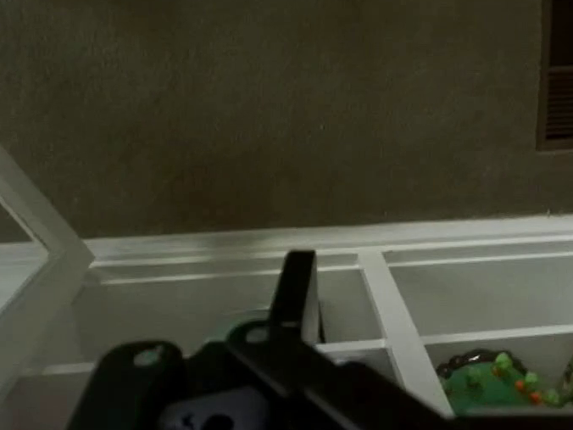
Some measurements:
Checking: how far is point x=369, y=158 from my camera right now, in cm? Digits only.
117.8
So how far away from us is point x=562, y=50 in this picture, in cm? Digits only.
109.3
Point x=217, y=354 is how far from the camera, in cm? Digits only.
12.1
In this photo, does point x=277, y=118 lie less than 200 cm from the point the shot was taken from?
Yep.
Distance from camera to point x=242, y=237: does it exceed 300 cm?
Nope.
